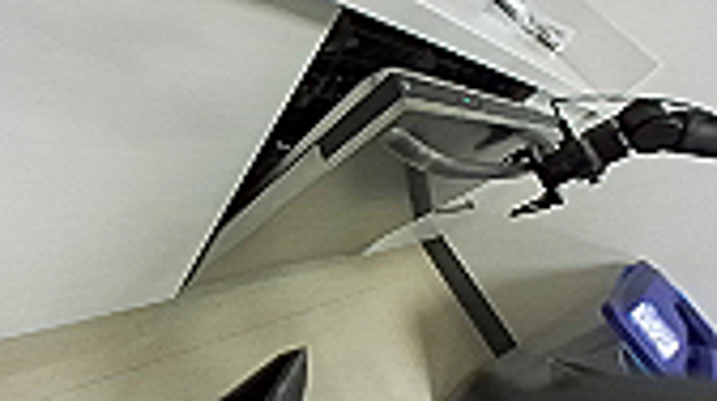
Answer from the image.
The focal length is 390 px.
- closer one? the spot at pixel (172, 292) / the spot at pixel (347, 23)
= spot at pixel (347, 23)
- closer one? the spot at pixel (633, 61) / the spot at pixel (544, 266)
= spot at pixel (633, 61)
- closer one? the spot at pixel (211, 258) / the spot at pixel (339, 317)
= spot at pixel (211, 258)
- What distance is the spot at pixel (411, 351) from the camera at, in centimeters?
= 131.9
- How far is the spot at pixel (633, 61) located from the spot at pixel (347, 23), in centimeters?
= 111.1
